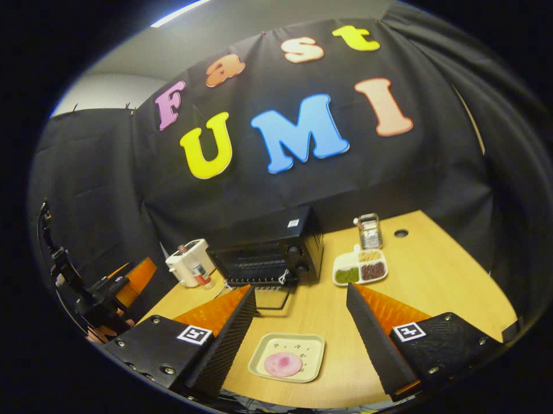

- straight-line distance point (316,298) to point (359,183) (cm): 51
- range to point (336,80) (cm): 59
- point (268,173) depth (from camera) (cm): 78
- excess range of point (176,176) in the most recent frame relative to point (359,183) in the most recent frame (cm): 20
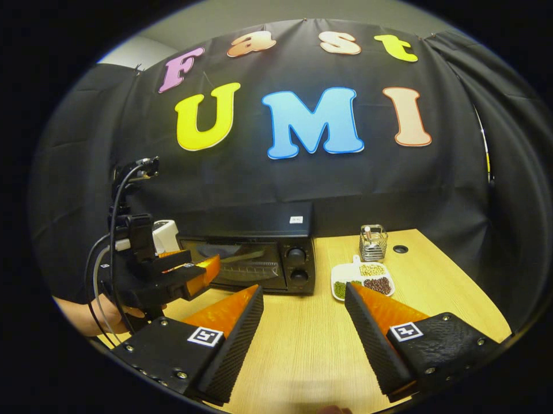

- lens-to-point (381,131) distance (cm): 53
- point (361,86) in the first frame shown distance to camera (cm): 55
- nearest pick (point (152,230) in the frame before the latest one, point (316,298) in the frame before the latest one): point (316,298) in the frame before the latest one
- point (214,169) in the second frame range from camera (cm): 68
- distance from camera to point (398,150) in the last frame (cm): 54
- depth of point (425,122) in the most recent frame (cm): 48
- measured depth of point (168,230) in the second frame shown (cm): 58
